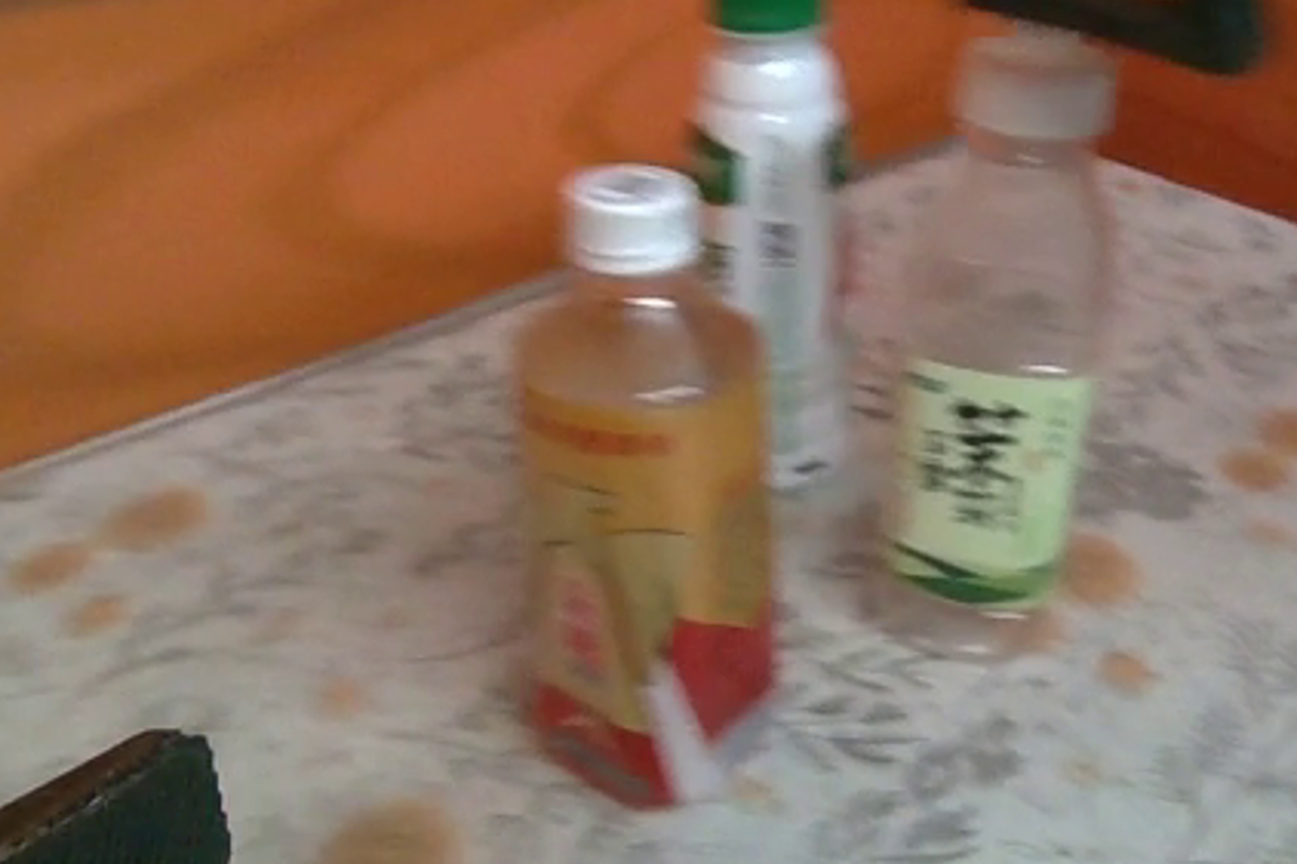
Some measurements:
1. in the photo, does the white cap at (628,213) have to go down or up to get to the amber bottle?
Down.
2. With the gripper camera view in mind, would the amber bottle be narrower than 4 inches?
Yes.
